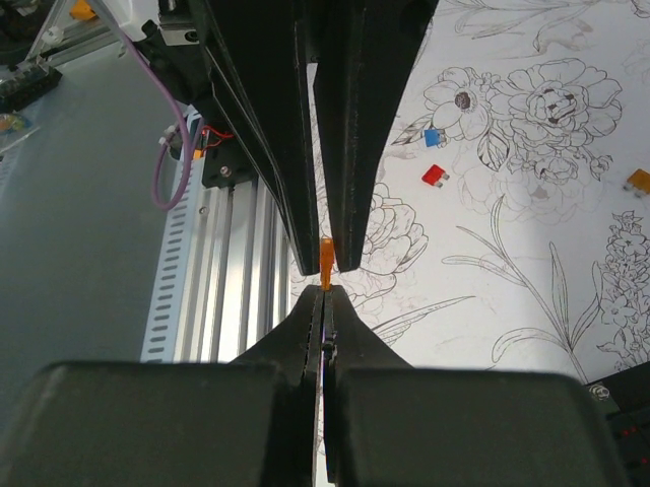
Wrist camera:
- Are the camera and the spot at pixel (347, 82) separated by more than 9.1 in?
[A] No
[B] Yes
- A
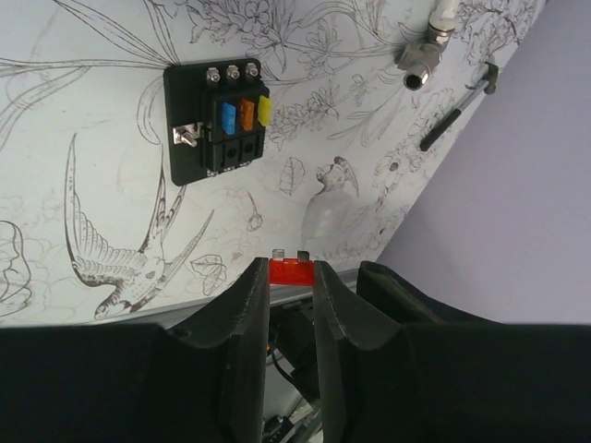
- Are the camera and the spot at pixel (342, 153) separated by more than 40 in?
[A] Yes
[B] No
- B
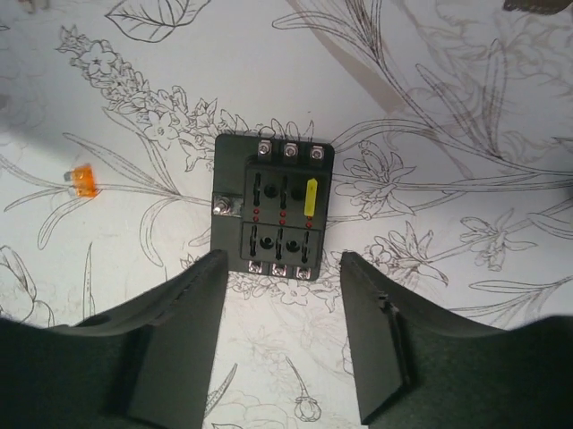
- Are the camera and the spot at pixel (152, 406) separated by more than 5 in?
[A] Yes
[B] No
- B
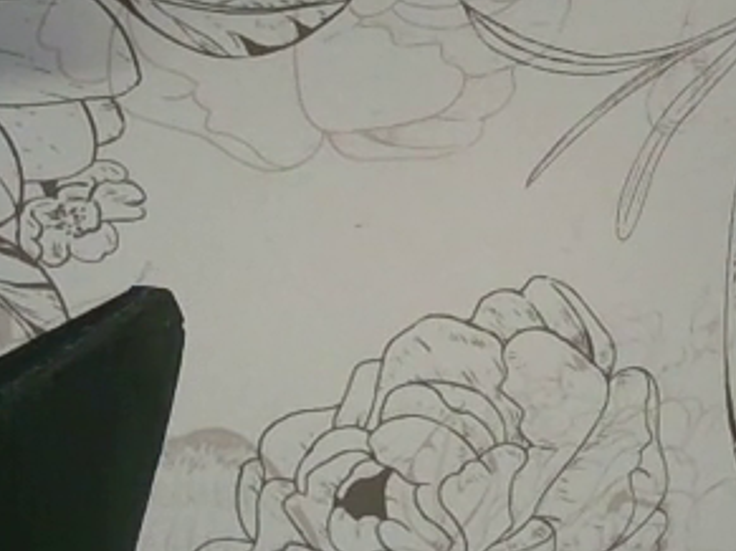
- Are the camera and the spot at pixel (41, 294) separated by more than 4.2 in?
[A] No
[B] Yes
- B
